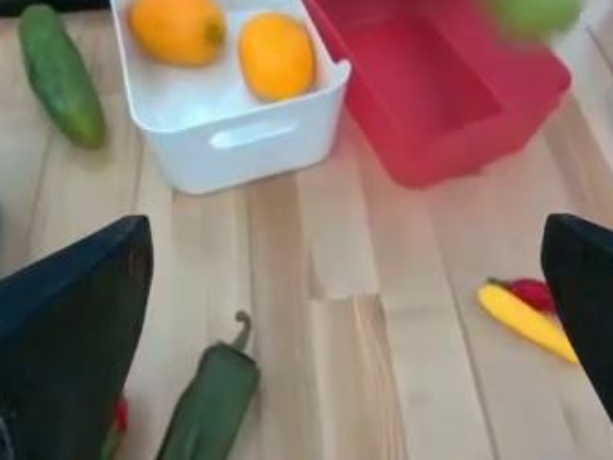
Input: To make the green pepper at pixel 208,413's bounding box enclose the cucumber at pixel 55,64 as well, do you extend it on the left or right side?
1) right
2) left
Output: 2) left
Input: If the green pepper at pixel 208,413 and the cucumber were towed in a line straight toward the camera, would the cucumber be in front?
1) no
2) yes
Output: 1) no
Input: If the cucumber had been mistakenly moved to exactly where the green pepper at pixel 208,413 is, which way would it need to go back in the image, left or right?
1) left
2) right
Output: 1) left
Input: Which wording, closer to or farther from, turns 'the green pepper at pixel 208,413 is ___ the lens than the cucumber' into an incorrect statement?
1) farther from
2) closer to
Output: 1) farther from
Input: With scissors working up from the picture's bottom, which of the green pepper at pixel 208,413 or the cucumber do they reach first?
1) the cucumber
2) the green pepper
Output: 2) the green pepper
